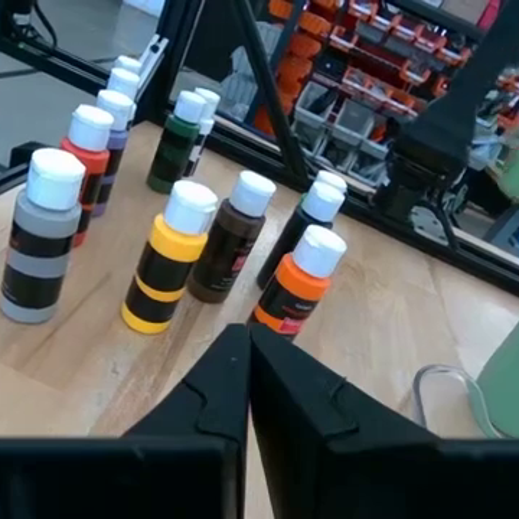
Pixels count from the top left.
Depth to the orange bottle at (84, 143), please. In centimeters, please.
about 30.5 cm
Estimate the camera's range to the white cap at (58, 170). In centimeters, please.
about 23.0 cm
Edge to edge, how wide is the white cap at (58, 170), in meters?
about 0.025 m
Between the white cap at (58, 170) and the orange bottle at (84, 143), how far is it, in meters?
about 0.082 m
